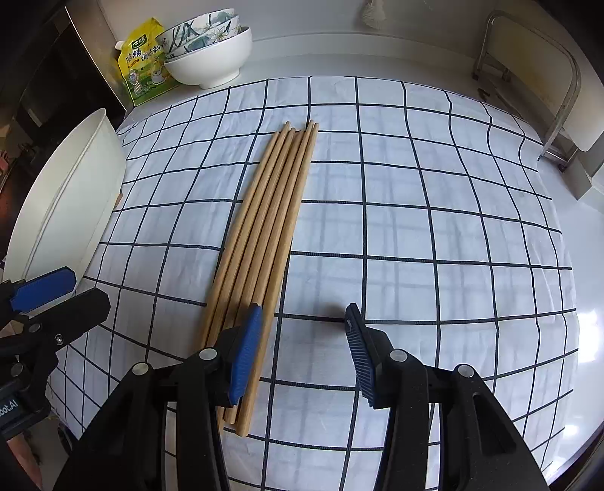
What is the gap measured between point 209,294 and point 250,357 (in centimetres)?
6.2

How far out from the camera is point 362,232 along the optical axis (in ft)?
0.468

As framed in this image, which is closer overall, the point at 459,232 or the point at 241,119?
the point at 459,232

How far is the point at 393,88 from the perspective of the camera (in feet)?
0.541

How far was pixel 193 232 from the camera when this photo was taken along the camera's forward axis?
156 mm

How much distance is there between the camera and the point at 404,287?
0.415 ft

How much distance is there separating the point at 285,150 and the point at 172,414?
0.212m

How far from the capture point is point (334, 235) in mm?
144

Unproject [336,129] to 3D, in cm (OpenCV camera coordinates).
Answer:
(2.9, -11.2, 18.0)

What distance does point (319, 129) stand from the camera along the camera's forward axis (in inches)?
7.18

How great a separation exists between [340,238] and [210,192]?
0.353ft

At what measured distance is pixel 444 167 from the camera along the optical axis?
154 millimetres

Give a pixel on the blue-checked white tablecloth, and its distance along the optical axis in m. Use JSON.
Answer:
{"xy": [434, 212], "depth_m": 0.141}

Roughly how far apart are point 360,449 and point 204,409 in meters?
0.098

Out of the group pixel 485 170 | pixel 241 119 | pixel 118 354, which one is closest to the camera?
pixel 118 354

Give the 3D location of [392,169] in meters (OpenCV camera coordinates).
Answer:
(0.068, -0.067, 0.159)

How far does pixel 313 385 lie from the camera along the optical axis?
4.43 inches

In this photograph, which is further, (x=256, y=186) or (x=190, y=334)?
(x=256, y=186)
